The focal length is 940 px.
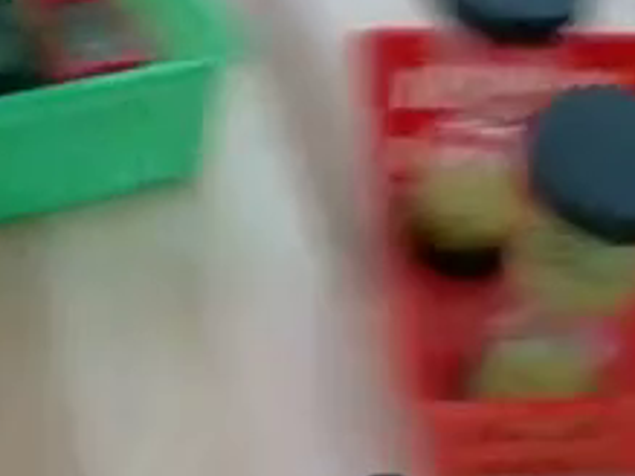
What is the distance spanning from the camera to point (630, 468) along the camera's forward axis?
0.26 m

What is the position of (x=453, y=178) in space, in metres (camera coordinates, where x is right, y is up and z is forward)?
(0.044, 0.019, 0.306)

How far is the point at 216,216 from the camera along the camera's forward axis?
1.104 feet

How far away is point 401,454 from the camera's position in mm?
270

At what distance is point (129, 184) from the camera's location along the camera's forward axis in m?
0.34

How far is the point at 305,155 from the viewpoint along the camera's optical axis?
14.22 inches

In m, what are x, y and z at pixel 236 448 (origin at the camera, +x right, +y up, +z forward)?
(-0.023, -0.061, 0.269)

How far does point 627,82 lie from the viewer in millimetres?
326

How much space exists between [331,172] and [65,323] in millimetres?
113

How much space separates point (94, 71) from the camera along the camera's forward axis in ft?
1.20

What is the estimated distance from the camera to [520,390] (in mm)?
259

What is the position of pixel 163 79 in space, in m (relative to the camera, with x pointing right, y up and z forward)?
(-0.046, 0.047, 0.301)

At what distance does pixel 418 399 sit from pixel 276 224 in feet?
0.41

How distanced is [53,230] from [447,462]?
160 millimetres

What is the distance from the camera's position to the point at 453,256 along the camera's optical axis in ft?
1.03

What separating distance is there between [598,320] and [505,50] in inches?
3.02

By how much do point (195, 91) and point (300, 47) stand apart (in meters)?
0.11
